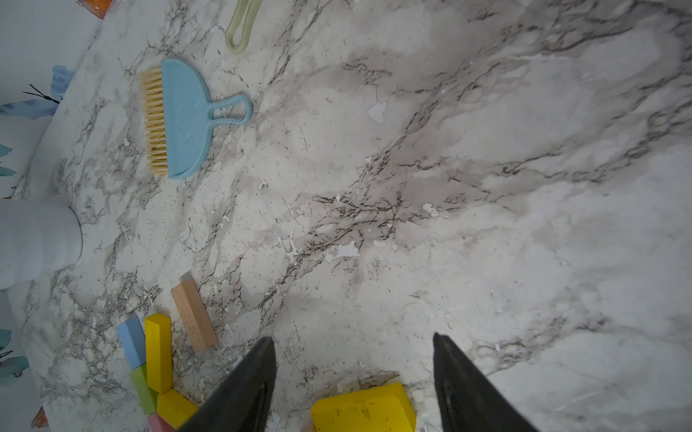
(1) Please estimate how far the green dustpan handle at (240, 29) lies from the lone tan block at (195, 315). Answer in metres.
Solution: ~0.283 m
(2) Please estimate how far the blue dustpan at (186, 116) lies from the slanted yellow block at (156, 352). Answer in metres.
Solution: ~0.275 m
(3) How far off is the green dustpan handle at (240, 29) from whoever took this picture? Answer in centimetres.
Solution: ~23.0 cm
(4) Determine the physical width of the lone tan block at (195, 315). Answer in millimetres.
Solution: ~29 mm
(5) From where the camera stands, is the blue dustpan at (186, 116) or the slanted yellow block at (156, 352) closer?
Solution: the blue dustpan
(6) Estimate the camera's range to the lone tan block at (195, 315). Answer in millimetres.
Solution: ~273 mm
